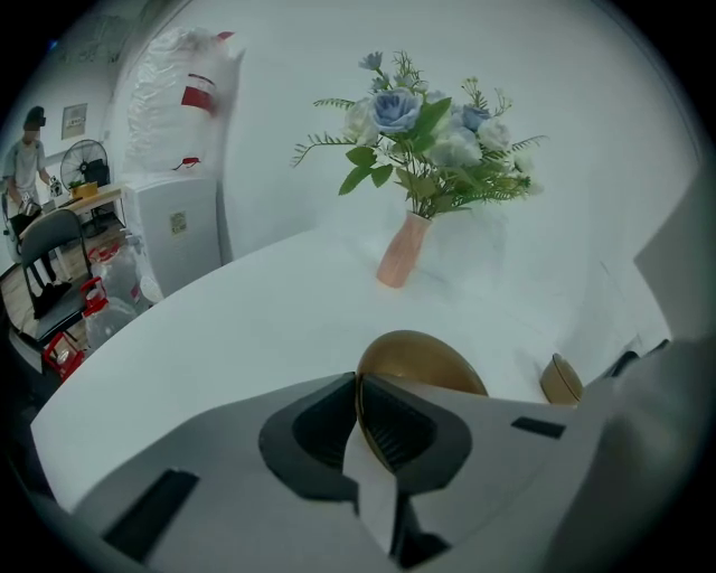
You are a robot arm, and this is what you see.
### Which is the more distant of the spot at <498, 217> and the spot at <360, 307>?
spot at <498, 217>

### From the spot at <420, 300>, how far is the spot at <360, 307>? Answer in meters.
0.13

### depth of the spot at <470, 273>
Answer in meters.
0.38

